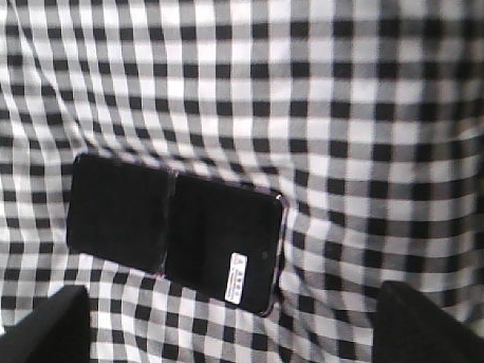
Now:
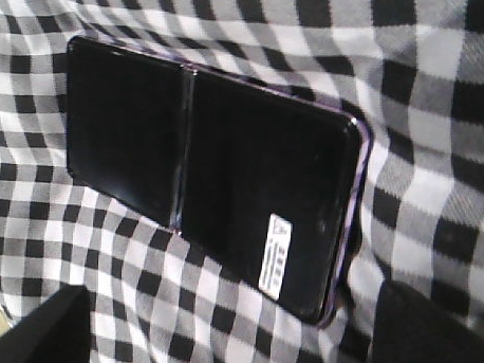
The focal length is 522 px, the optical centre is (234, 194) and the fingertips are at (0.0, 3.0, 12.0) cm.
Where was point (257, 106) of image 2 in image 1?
[220, 192]
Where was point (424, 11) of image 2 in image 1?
[311, 148]
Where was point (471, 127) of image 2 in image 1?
[335, 196]
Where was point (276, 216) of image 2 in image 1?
[236, 253]
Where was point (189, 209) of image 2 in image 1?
[172, 259]
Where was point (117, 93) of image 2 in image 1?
[116, 189]
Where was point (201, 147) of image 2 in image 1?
[181, 219]
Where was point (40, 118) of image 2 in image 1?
[49, 206]
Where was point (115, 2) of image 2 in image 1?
[127, 133]
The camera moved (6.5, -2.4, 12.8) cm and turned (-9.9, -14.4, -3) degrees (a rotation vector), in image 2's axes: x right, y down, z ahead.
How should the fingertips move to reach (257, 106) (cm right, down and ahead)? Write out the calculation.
In image 1: (220, 192)
Lens distortion: small
With the camera's turn undone = (220, 192) rotated by (9.9, 14.4, 3) degrees = (357, 102)
Shift in x = 357 − 257 = 100 px
Pixels from centre = 357 − 234 = 123 px
Depth = (focal length × move right − pixels from centre × move ahead) ÷ shift = (522 × 6.5 − 123 × 12.8) ÷ 100 = (3393 − 1574.4) ÷ 100 = 1818.6 ÷ 100 = 18.2 cm
Right of the camera = (x − centre x) × depth ÷ focal length = (257 − 234) × 18.2 ÷ 522 = 0.8 cm
Down from the camera = (y − centre y) × depth ÷ focal length = (106 − 194) × 18.2 ÷ 522 = -3.1 cm
Offset = (right, down, depth) − fingertips = (0.8, -3.1, 18.2) − (0.0, 3.0, 12.0) = (0.8, -6.1, 6.2) cm
Would closing now pinch that exact spot? no
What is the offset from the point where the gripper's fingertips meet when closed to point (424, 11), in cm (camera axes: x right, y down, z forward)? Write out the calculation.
In image 1: (311, 148)
Lens distortion: small
With the camera's turn undone = (311, 148) rotated by (9.9, 14.4, 3) degrees = (464, 56)
Shift in y = 56 − 11 = 45 px
Pixels from centre = 56 − 194 = -138 px
Depth = (focal length × move down − pixels from centre × move ahead) ÷ shift = (522 × (-2.4) − (-138) × 12.8) ÷ 45 = (-1252.8 − (-1766.4)) ÷ 45 = 513.6 ÷ 45 = 11.4 cm
Right of the camera = (x − centre x) × depth ÷ focal length = (424 − 234) × 11.4 ÷ 522 = 4.1 cm
Down from the camera = (y − centre y) × depth ÷ focal length = (11 − 194) × 11.4 ÷ 522 = -4.0 cm
Offset = (right, down, depth) − fingertips = (4.1, -4.0, 11.4) − (0.0, 3.0, 12.0) = (4.1, -7.0, -0.6) cm
Would closing now pinch that exact spot? no
